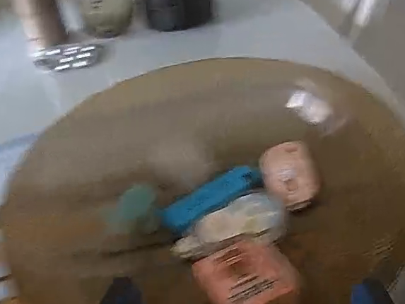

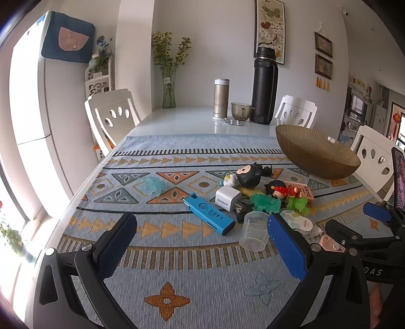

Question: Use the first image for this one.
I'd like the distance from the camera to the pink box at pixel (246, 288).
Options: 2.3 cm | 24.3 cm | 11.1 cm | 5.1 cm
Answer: 24.3 cm

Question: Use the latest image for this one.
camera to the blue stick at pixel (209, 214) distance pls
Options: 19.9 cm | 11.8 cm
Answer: 19.9 cm

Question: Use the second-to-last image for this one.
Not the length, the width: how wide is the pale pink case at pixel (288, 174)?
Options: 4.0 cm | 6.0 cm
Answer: 4.0 cm

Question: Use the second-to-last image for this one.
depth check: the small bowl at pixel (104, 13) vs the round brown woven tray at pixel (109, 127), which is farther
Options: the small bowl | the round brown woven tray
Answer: the small bowl

